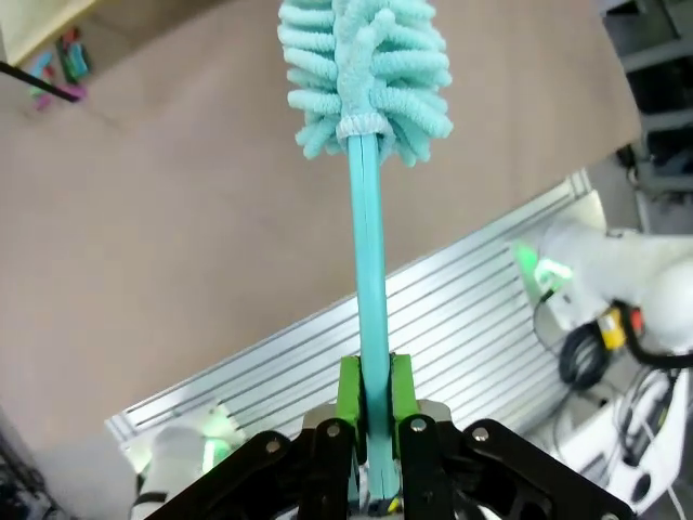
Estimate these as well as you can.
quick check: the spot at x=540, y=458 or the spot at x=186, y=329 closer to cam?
The spot at x=540, y=458, it seems.
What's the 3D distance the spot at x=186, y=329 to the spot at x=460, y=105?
roughly 46.2 cm
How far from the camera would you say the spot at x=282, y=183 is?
Roughly 45.9 cm.
